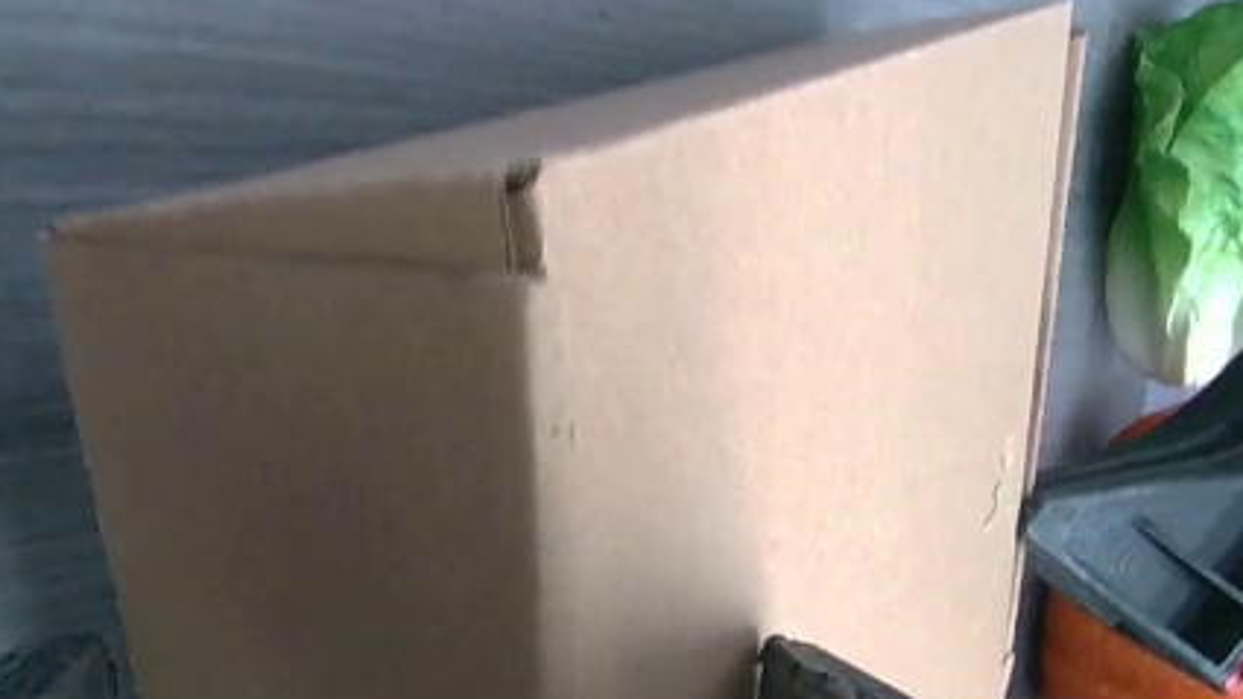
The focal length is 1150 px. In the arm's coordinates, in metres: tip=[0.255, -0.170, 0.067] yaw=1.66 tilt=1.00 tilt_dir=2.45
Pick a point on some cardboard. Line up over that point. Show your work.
Cardboard: at (489, 422)
Where the gripper would land: (430, 655)
Gap right in the image ≈ -0.032 m (measured in the arm's xy plane; from this camera angle, the point appears right of the landing spot)
Gap up in the image ≈ 0.038 m
Image right, in the arm's axes = (cos(yaw), sin(yaw)) = (cos(1.66), sin(1.66)) = (-0.089, 0.996)
Image up, in the arm's axes = (-sin(yaw), cos(yaw)) = (-0.996, -0.089)
Move = gap right × image right + gap up × image up = -0.032 × (-0.089, 0.996) + 0.038 × (-0.996, -0.089) = (-0.035, -0.035) m
Goal = tip + move = (0.255, -0.170) + (-0.035, -0.035) = (0.220, -0.205) m
Length of the move = √((-0.035)² + (-0.035)²) = 0.049 m
Lined up before the move (within 0.02 m)? 0.049 ≥ 0.02, so no
